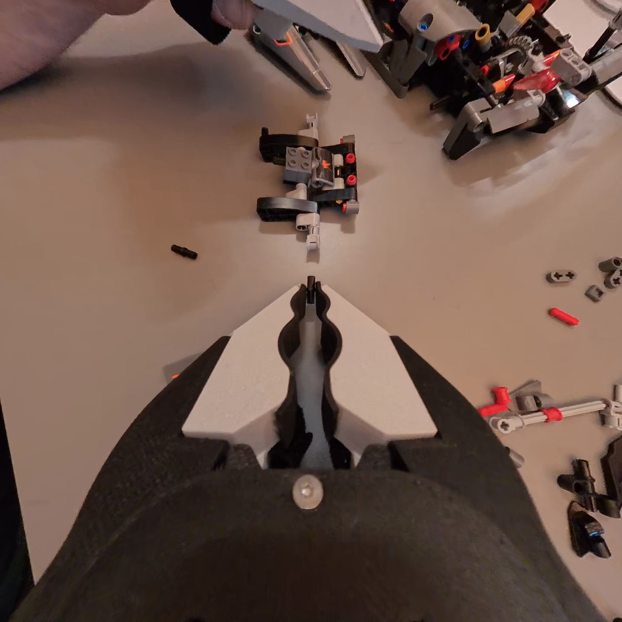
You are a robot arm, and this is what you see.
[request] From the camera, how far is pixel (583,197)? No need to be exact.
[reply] approx. 0.18 m
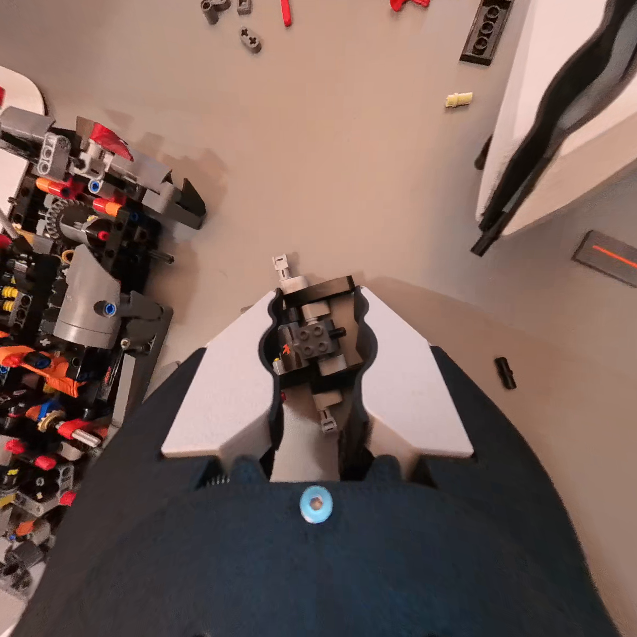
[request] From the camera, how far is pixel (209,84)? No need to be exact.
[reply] approx. 0.17 m
